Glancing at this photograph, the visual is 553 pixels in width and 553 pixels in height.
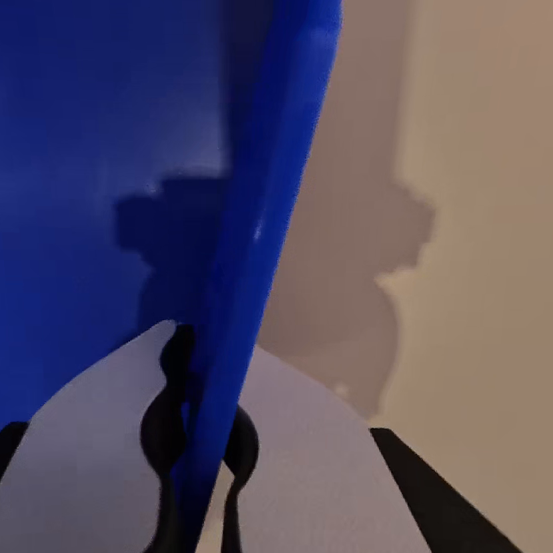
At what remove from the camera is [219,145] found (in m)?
0.17

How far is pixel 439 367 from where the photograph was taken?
0.619 ft

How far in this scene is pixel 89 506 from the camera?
7.0 cm

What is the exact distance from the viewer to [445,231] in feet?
0.58

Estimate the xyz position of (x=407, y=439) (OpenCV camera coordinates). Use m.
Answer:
(0.047, 0.062, 0.197)

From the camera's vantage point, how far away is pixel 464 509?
7.8 centimetres

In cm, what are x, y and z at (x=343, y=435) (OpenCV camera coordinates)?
(1.1, 2.8, 9.1)

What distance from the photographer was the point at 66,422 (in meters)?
0.09

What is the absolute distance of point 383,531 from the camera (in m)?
0.07

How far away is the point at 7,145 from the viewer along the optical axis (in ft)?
0.55

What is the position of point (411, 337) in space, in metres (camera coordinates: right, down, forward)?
(0.044, 0.023, 0.186)

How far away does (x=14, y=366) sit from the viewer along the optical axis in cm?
18.8
